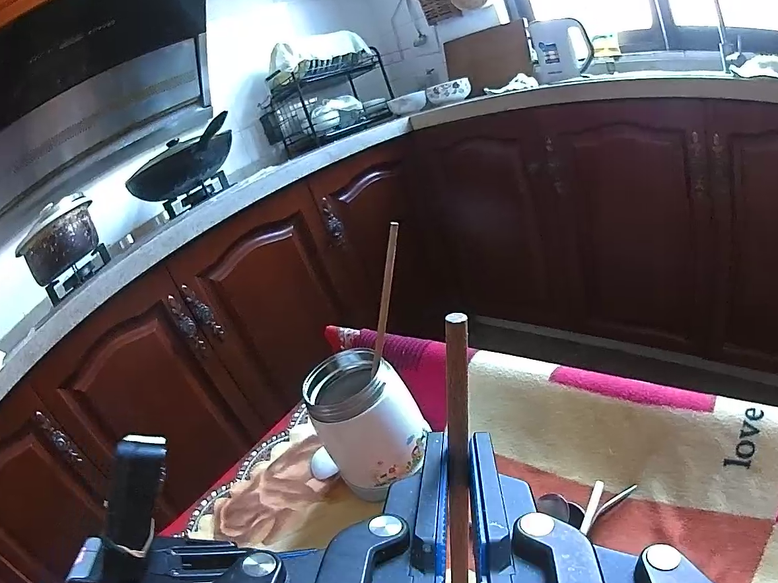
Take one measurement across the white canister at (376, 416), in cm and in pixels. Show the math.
Real size ≈ 9.4 cm
Edges: (324, 446), (412, 396)
Apparent size = √((412 − 324)² + (446 − 396)²) = 101 px
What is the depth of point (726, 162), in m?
0.64
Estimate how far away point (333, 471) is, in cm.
43.2
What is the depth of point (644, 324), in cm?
104.2
